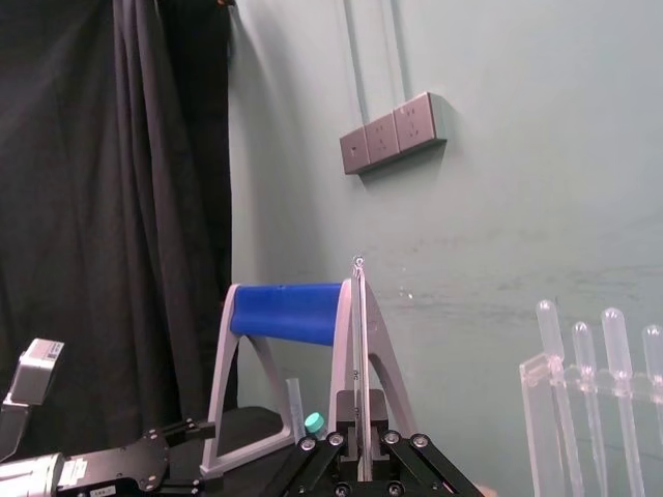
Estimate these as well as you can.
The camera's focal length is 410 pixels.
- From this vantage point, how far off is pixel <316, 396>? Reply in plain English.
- Pixel <316, 396> is at a depth of 118.5 centimeters.
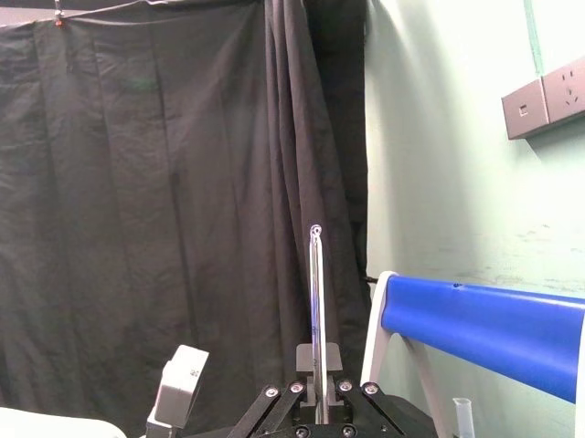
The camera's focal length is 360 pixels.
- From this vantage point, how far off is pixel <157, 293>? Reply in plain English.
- Pixel <157, 293> is at a depth of 112.6 centimeters.
